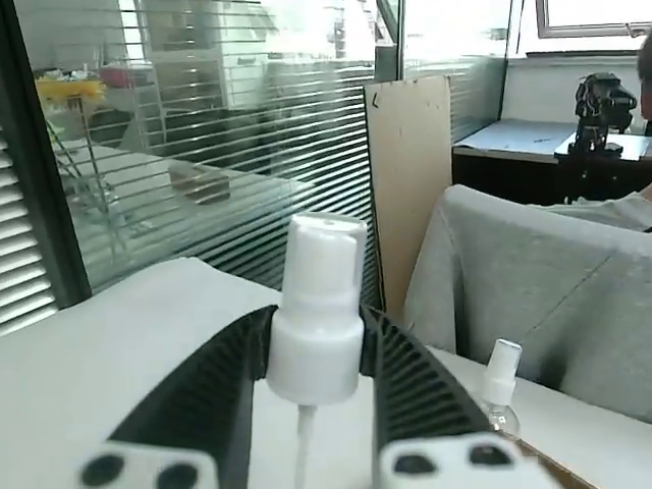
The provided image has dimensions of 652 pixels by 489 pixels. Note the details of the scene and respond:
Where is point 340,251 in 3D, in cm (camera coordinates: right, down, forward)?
(0.1, 0.2, 11.5)

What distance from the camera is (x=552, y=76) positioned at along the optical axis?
198.8cm

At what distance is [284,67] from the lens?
0.922m

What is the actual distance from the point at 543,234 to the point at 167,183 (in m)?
0.583

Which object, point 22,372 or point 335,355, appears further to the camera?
point 22,372

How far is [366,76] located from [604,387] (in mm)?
901

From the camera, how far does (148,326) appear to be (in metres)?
0.610

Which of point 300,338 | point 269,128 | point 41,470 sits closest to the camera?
point 300,338

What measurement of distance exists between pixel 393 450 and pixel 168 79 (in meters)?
0.770

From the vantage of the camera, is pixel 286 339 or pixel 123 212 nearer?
pixel 286 339

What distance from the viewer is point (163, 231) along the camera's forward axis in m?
0.782

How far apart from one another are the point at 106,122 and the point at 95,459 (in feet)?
2.284

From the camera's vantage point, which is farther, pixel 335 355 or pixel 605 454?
pixel 605 454

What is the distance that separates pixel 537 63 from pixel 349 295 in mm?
2229

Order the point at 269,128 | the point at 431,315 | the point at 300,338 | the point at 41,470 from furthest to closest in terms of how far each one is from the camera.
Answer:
the point at 269,128 > the point at 431,315 > the point at 41,470 > the point at 300,338

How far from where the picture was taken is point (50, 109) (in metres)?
0.604

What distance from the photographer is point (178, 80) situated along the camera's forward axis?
74.5 cm

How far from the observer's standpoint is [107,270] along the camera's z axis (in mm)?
718

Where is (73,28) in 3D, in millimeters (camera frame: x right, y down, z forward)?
(-344, -286, 605)

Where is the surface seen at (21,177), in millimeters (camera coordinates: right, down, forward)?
(-399, -86, 587)

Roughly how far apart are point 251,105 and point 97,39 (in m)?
0.294

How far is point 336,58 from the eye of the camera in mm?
1042

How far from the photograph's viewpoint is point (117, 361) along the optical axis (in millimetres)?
546
